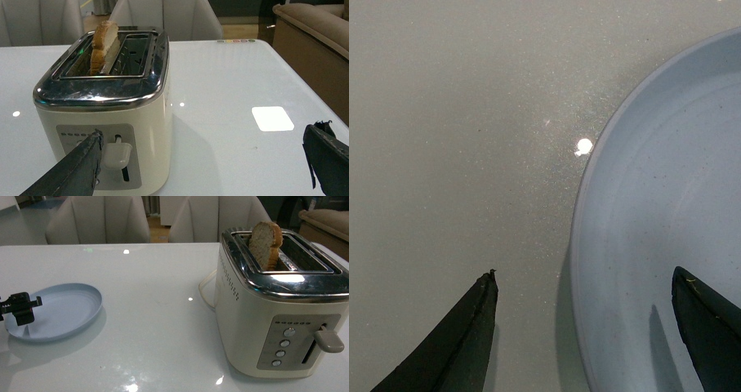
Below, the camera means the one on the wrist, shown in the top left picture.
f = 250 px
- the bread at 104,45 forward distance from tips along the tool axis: 234 millimeters
